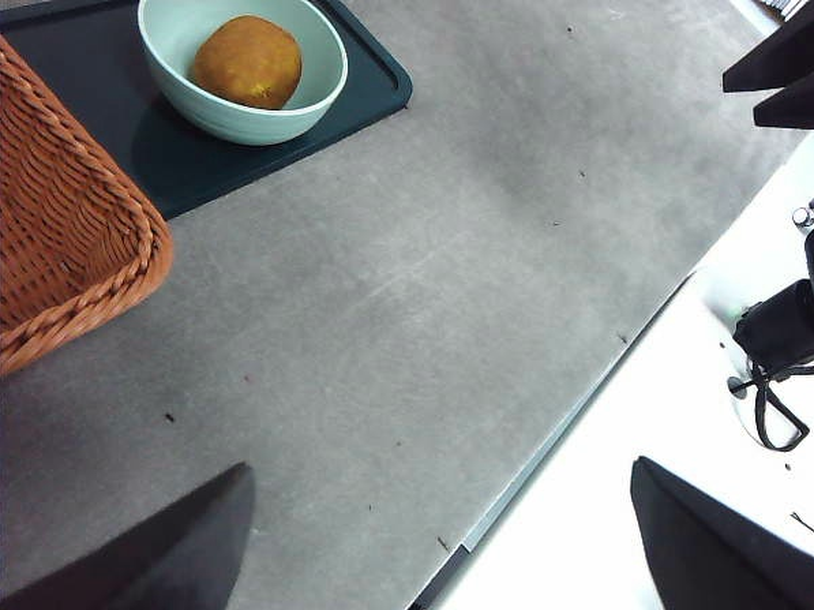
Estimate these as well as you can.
Which horizontal side of the robot's hand does the brown oval fuzzy fruit @ (248,62) occupy in the photo?
Answer: left
Is the gripper to the left or right of the bowl @ (176,26) in the image?
Answer: right
